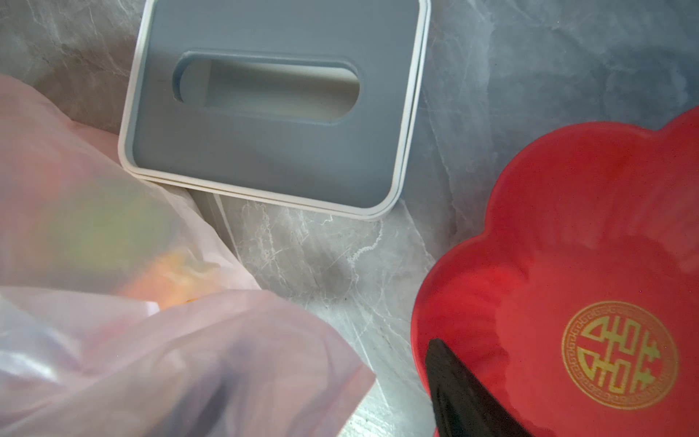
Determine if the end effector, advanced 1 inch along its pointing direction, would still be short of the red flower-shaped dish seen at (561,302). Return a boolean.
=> True
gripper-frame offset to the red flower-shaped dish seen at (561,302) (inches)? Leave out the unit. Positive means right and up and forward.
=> (5.7, -1.3, 2.1)
